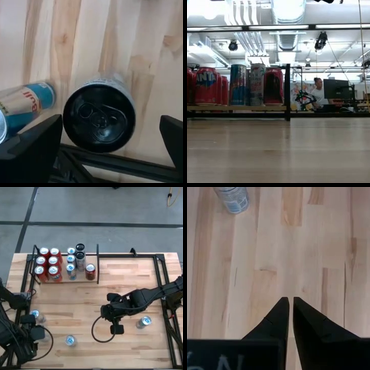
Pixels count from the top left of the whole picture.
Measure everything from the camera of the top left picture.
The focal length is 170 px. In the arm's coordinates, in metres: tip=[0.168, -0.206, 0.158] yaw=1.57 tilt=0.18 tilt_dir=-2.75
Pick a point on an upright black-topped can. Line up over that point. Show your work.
Upright black-topped can: pixel (99, 120)
Where the gripper would land: (111, 117)
Gap right in the image ≈ -0.009 m
Gap up in the image ≈ -0.002 m
Image right, in the arm's axes = (cos(yaw), sin(yaw)) = (cos(1.57), sin(1.57)) = (0.001, 1.000)
Image up, in the arm's axes = (-sin(yaw), cos(yaw)) = (-1.000, 0.001)
Move = gap right × image right + gap up × image up = -0.009 × (0.001, 1.000) + (-0.002) × (-1.000, 0.001) = (0.002, -0.009) m
Target = tip + move = (0.168, -0.206) + (0.002, -0.009) = (0.170, -0.215) m
Length of the move = √(0.002² + (-0.009)²) = 0.009 m
Already lined up (within 0.02 m)? 0.009 < 0.02, so yes
